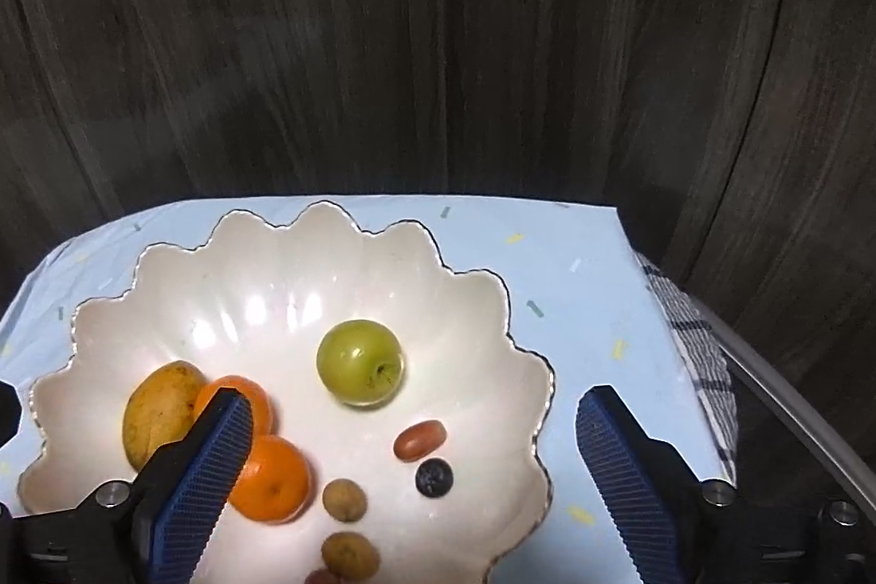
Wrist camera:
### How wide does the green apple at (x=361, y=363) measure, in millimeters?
47 mm

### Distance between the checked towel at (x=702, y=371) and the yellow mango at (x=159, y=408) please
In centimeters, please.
34.1 cm

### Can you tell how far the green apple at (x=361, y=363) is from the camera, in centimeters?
25.7 cm

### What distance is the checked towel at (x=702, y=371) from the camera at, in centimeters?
28.5 cm

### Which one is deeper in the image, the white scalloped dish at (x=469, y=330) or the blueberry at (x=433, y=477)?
The white scalloped dish

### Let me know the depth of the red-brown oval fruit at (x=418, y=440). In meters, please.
0.251 m

